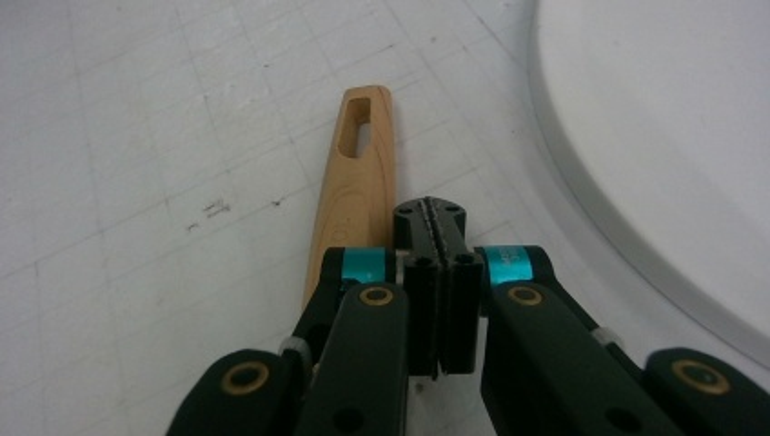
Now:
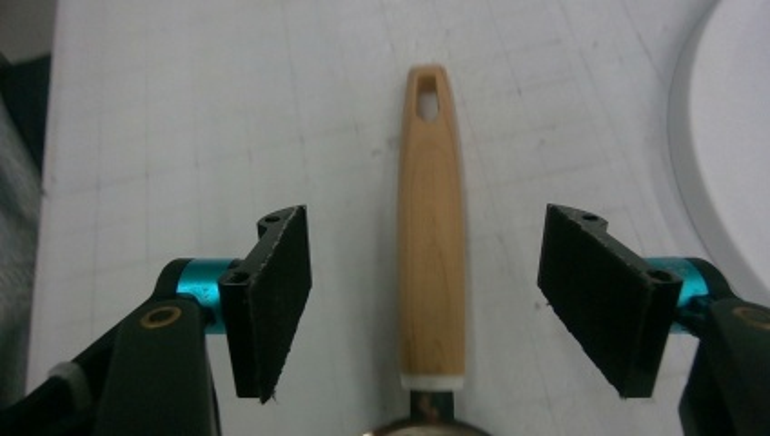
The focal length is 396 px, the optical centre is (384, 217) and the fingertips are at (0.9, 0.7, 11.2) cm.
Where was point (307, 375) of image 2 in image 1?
out of view
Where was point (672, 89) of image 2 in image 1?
[530, 68]
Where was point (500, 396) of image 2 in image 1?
out of view
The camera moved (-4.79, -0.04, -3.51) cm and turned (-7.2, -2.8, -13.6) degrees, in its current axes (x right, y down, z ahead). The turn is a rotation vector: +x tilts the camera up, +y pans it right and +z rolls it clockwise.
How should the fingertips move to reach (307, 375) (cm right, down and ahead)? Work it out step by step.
Match in image 1: out of view, so can't triangulate
Estimated depth ≈ 14.0 cm
Right of the camera = (x − centre x) × depth ÷ focal length = (307 − 384) × 14.0 ÷ 396 = -2.7 cm
Down from the camera = (y − centre y) × depth ÷ focal length = (375 − 217) × 14.0 ÷ 396 = 5.6 cm
From the fingertips = (right, down, depth) − fingertips = (-2.7, 5.6, 14.0) − (0.9, 0.7, 11.2) = (-3.6, 4.9, 2.8) cm
Would closing now pinch that exact spot? no
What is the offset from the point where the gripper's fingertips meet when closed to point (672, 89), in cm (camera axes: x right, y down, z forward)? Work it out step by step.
Match in image 1: (530, 68)
Lens distortion: small
With the camera's turn undone = (530, 68) rotated by (7.2, 2.8, 13.6) degrees = (600, 49)
Disparity in x = 600 − 672 = -72 px
Pixels from centre = 600 − 384 = 216 px
Depth = (focal length × move right − pixels from centre × move ahead) ÷ disparity = (396 × (-4.79) − 216 × (-3.51)) ÷ (-72) = (-1896.84 − (-758.16)) ÷ (-72) = -1138.68 ÷ (-72) = 15.8 cm
Right of the camera = (x − centre x) × depth ÷ focal length = (672 − 384) × 15.8 ÷ 396 = 11.5 cm
Down from the camera = (y − centre y) × depth ÷ focal length = (89 − 217) × 15.8 ÷ 396 = -5.1 cm
From the fingertips = (right, down, depth) − fingertips = (11.5, -5.1, 15.8) − (0.9, 0.7, 11.2) = (10.6, -5.8, 4.6) cm
Would closing now pinch that exact spot? no
